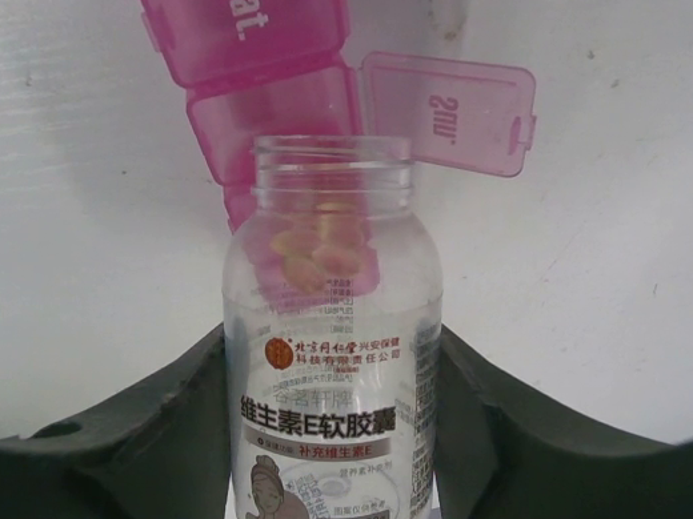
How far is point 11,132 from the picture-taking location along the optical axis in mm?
131

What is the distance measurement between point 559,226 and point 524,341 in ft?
0.282

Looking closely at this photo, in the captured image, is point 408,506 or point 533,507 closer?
point 533,507

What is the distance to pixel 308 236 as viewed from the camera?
0.337ft

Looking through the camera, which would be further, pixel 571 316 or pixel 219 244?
pixel 571 316

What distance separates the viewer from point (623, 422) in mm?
409

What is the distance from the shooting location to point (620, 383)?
0.350 meters

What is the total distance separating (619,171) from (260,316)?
15.8cm

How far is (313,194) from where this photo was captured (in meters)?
0.103

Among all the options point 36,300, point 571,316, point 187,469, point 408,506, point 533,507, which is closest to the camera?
point 533,507

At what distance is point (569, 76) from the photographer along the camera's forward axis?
0.160 meters

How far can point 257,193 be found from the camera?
11.1cm

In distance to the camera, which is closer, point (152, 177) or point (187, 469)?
point (187, 469)

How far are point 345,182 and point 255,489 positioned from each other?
0.068 m

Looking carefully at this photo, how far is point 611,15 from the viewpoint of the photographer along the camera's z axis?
0.484ft

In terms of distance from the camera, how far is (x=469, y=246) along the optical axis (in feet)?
0.681

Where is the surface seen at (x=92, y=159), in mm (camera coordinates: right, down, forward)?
(-70, -28, 142)

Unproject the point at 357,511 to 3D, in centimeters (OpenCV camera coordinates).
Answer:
(0.2, 5.3, 10.8)

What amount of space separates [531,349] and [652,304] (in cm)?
6.8

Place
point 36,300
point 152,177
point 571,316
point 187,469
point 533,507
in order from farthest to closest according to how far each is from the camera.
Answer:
point 571,316 > point 36,300 > point 152,177 > point 187,469 > point 533,507

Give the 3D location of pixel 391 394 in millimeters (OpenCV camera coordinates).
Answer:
(9, 28, 106)

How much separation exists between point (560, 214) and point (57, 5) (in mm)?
179

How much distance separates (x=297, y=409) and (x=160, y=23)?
0.081 m
